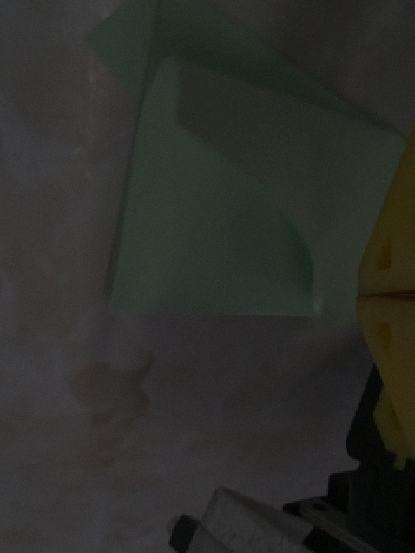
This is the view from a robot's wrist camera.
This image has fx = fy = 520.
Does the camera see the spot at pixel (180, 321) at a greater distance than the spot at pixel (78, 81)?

Yes.

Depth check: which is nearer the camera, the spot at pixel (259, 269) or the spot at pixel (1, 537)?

Between the spot at pixel (259, 269) and the spot at pixel (1, 537), the one closer to the camera is the spot at pixel (259, 269).

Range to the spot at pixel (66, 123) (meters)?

The camera sees the spot at pixel (66, 123) at a depth of 0.104m.

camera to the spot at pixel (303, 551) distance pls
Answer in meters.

The z-distance from the camera to the spot at pixel (303, 551) is 0.092m.

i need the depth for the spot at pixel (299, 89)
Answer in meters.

The distance from the camera to the spot at pixel (299, 89) is 0.108m.

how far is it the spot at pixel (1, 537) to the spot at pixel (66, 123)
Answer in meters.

Taking depth into account, the spot at pixel (1, 537) and the spot at pixel (66, 123) are 0.236m apart.

